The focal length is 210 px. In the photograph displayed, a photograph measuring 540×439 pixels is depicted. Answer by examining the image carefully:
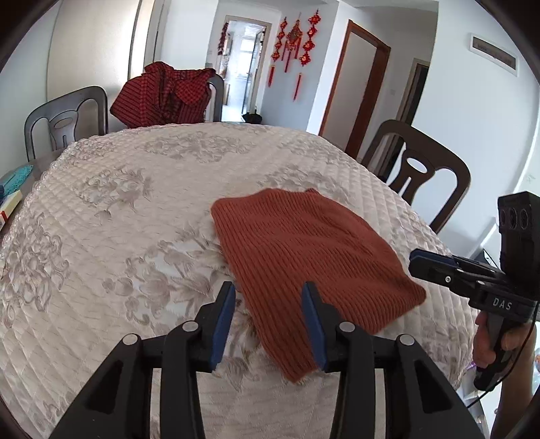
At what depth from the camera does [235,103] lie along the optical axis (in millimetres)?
3793

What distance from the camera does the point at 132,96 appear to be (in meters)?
0.56

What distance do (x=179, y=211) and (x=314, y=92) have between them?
2.40 m

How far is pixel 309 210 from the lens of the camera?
0.24 meters

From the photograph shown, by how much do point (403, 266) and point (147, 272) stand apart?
1.046 ft

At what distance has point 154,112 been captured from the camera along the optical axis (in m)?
0.63

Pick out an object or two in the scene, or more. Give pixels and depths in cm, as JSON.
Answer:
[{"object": "quilted beige tablecloth", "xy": [135, 203], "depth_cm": 24.5}, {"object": "rust-orange knitted garment", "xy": [304, 257], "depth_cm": 17.2}, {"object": "doorway", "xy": [243, 68], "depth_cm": 303.9}, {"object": "red checked garment", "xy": [165, 95], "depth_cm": 60.4}]

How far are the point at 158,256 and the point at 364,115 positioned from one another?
10.447ft

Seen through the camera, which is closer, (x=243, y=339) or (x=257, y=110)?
(x=243, y=339)

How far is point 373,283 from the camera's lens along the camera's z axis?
161 mm

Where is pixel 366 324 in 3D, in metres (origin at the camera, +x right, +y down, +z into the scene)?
(0.076, 0.070, 0.135)

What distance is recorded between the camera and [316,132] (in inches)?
90.69

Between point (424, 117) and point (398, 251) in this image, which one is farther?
point (424, 117)

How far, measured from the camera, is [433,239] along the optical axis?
0.33 meters

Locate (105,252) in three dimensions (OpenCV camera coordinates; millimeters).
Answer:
(-178, 22, 179)

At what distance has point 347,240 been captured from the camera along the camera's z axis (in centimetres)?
20.0

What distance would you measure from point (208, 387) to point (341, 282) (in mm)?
131

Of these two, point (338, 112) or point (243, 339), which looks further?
point (338, 112)
